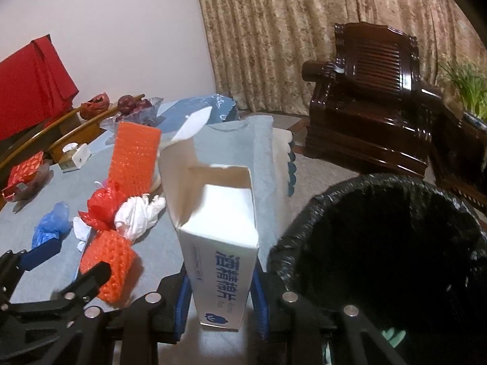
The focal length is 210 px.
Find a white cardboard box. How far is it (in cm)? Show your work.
Position in the image: (210, 200)
Edges: (176, 229), (254, 211)
Size in pixels = √((254 − 176)² + (229 − 211)²) = 80 px
True size ≈ 3.1 cm
Distance = focal length × true size / size in pixels = 210 × 3.1 / 80 = 8.1 cm
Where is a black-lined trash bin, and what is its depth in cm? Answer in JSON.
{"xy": [395, 247], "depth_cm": 22.3}
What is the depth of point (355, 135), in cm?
92.3
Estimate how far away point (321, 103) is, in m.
0.979
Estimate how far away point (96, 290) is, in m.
0.119
